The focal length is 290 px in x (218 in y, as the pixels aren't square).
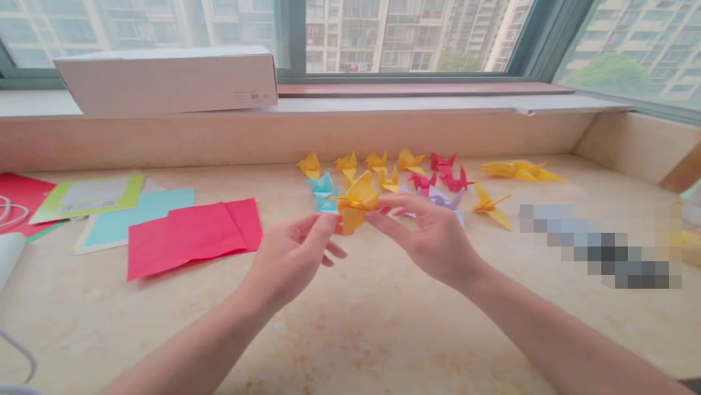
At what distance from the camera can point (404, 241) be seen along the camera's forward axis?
301 millimetres

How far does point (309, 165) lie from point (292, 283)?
39.6cm

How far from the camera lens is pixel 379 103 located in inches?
26.80

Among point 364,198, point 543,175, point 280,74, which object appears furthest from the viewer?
point 280,74

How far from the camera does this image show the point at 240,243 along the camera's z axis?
1.385ft

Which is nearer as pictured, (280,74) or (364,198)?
(364,198)

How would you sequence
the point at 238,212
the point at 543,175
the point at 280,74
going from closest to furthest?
the point at 238,212 < the point at 543,175 < the point at 280,74

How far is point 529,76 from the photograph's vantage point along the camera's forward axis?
89.2 cm

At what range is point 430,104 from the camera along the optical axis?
68.4 centimetres

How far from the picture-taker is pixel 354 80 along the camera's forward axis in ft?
2.58

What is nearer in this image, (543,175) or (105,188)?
(105,188)

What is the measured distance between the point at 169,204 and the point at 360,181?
14.22 inches

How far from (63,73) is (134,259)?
1.311 ft

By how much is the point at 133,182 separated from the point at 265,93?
13.80 inches

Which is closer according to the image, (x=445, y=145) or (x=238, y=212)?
(x=238, y=212)

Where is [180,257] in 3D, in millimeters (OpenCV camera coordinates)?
(-225, 105, 386)

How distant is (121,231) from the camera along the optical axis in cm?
42.4

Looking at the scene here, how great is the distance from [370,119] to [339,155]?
0.13m

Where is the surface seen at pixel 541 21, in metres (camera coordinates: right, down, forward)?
(0.551, -0.669, 0.793)

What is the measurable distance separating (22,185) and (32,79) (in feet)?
1.34

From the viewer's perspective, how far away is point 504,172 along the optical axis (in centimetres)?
67.1

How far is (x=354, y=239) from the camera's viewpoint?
0.46m

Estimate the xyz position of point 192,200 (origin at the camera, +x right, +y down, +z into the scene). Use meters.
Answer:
(-0.284, 0.008, 0.503)
